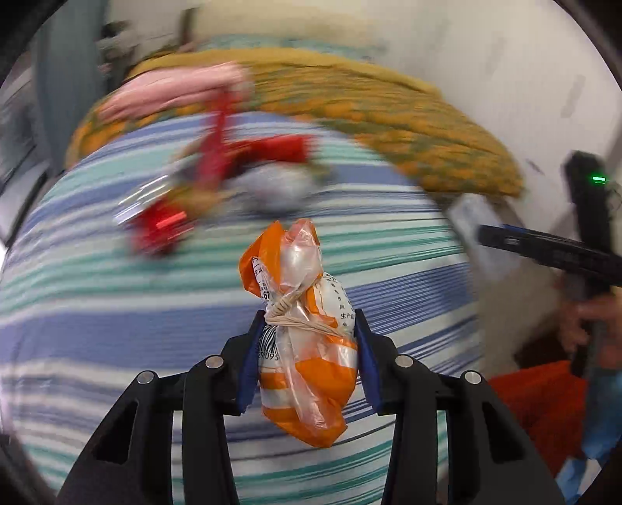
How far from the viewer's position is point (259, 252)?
0.115 metres

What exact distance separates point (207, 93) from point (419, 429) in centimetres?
58.1

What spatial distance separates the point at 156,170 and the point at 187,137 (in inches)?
4.06

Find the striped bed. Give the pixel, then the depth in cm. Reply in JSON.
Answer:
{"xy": [117, 311], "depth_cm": 15.1}

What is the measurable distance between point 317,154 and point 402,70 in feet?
9.517

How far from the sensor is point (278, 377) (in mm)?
88

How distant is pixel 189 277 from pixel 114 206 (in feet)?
0.525

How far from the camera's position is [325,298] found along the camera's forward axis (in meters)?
0.105

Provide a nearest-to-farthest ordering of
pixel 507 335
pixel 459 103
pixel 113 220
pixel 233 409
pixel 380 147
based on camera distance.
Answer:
pixel 233 409, pixel 113 220, pixel 380 147, pixel 507 335, pixel 459 103

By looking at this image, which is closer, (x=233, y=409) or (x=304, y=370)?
(x=233, y=409)

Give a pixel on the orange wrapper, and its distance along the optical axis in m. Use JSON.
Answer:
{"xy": [307, 373], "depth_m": 0.085}

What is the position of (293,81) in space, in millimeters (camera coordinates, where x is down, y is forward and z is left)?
(-551, 584, 52)

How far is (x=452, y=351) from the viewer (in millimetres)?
189

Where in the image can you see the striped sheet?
(97, 311)

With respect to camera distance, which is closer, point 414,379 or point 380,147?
point 414,379

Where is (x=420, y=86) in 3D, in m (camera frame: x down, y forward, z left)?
(-1.113, 1.098, -0.703)

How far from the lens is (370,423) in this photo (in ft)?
0.467

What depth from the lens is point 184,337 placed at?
0.514ft

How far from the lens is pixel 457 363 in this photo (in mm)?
183

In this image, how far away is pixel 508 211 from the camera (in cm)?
142.0
